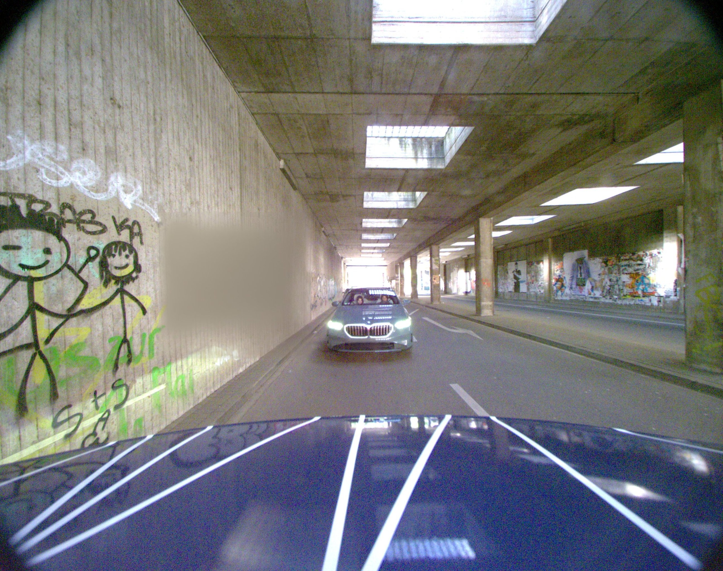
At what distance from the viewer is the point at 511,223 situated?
1485cm

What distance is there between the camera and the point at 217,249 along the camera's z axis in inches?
149

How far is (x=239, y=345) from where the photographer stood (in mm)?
4404

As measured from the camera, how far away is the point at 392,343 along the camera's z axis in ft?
16.2

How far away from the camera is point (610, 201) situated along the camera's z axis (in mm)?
10597

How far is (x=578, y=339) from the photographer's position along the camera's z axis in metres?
6.53

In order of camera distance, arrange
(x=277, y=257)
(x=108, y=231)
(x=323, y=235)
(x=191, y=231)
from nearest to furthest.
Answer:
(x=108, y=231)
(x=191, y=231)
(x=277, y=257)
(x=323, y=235)

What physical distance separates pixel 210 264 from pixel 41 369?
2.13 meters

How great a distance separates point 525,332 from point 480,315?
122 inches

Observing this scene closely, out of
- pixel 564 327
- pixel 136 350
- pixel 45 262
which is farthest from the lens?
pixel 564 327

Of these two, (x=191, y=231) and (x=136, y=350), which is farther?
(x=191, y=231)

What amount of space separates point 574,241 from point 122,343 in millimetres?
20647

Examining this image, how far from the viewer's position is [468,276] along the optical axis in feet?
103

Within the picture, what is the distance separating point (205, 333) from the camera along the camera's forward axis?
3488 millimetres

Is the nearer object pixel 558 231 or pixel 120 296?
pixel 120 296

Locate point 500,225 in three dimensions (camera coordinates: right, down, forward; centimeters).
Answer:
(805, -366, 1481)

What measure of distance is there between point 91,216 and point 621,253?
18.9 m

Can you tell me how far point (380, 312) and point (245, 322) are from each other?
300 cm

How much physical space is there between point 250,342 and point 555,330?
9.02 meters

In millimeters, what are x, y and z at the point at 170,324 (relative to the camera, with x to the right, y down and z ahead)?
(-2155, 409, 2850)

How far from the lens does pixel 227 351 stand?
4013 mm

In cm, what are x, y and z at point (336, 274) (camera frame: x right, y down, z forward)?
(-238, -126, 2278)

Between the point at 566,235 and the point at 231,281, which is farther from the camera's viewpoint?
the point at 566,235
